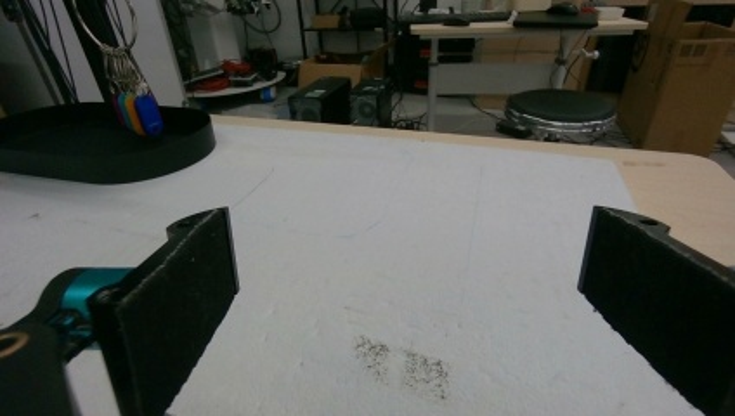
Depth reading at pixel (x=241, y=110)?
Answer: 267.7 centimeters
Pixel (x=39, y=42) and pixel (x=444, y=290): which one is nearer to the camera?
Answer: Pixel (x=444, y=290)
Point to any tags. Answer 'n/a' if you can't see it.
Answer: (x=136, y=113)
